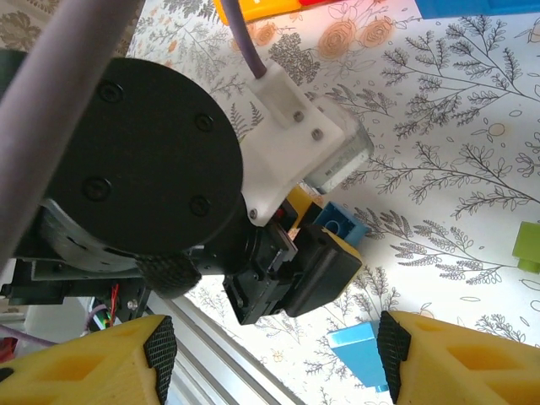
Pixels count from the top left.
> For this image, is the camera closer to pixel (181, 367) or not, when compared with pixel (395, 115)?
no
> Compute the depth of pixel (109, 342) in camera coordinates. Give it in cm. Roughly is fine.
7cm
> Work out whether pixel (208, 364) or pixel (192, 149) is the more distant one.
pixel (208, 364)
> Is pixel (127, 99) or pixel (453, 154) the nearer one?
pixel (127, 99)
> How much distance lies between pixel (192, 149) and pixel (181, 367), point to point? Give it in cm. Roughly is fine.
33cm
